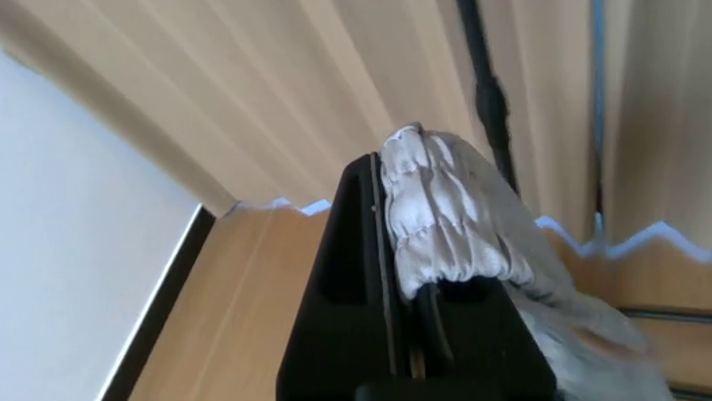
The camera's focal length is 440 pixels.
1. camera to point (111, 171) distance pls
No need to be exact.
140 cm
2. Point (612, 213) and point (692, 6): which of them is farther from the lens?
point (612, 213)
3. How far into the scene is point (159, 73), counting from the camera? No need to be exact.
111 cm
